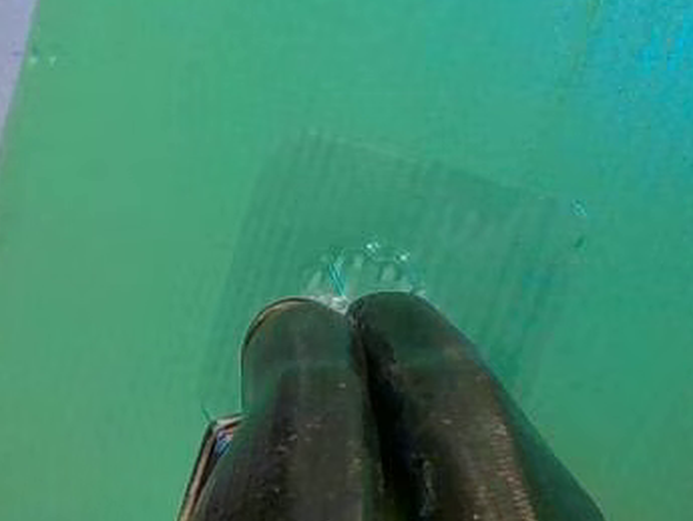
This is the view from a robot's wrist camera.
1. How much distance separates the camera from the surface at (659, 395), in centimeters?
It's about 12 cm away.
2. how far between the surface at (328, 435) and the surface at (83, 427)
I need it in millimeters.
Estimated: 119 mm.
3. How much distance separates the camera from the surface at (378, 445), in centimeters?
About 7 cm from the camera.
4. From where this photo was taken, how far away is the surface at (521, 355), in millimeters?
Estimated at 124 mm.
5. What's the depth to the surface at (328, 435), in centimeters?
Its depth is about 7 cm.
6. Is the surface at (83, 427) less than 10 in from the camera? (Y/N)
Y
